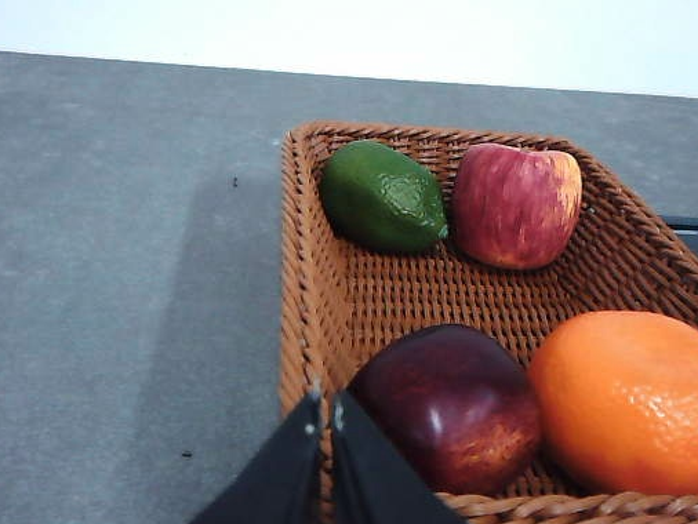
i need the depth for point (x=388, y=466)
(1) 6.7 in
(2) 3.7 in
2
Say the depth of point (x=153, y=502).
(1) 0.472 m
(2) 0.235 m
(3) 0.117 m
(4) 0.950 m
2
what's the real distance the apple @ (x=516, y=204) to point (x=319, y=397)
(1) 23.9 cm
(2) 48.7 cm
1
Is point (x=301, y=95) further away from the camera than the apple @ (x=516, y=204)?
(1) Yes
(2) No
1
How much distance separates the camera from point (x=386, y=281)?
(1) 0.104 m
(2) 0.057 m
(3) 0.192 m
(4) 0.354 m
4
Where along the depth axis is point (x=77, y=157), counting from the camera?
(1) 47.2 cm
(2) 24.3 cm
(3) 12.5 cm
1
